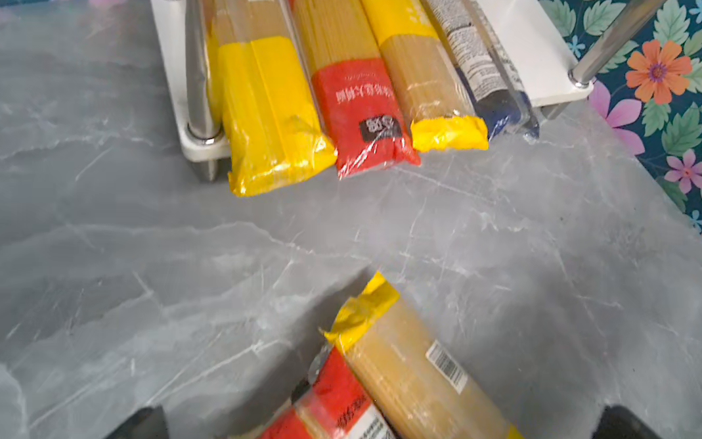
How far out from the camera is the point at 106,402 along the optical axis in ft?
1.127

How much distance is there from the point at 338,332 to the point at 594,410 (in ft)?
0.911

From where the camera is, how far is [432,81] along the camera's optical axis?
41.7cm

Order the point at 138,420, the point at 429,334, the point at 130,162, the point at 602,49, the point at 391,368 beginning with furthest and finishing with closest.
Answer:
the point at 602,49 > the point at 130,162 > the point at 429,334 > the point at 391,368 > the point at 138,420

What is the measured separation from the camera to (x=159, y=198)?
0.412m

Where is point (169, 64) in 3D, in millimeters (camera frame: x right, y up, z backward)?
(-157, 129, -393)

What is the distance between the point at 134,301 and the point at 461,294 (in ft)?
0.960

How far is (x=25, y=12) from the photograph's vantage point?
1.501ft

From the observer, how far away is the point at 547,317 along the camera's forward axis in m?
0.461

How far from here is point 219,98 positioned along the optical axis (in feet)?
1.158

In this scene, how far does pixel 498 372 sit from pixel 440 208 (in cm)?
16.5

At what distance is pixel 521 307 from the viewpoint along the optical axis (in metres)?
0.459

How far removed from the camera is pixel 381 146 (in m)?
0.379

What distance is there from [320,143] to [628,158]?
49.3 centimetres

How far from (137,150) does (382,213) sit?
9.45 inches

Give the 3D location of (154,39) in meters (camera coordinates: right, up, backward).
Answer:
(-0.209, 0.183, -0.481)

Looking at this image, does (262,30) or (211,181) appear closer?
(262,30)

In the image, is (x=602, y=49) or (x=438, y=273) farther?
(x=602, y=49)

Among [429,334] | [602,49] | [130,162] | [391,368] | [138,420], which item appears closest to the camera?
[138,420]

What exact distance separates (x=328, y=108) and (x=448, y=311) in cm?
21.7

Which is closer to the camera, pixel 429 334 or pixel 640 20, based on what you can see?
pixel 429 334

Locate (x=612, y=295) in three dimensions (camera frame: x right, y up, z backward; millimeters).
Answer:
(304, -82, -494)

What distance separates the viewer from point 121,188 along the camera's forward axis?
1.336 feet
